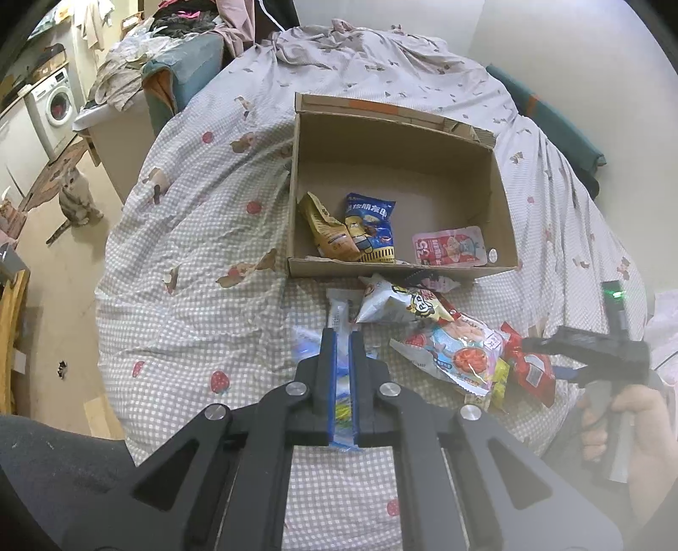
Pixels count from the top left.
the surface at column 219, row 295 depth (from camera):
282 millimetres.
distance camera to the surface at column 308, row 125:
288 millimetres.
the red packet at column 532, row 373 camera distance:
225 millimetres.
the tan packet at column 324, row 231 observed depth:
311 millimetres.
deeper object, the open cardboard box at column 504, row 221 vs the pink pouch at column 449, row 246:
The pink pouch.
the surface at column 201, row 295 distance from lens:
279 millimetres.
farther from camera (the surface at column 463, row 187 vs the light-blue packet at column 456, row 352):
The surface at column 463, row 187.
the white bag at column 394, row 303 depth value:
246 millimetres.
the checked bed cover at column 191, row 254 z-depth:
307 millimetres.
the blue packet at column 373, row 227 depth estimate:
317 millimetres.
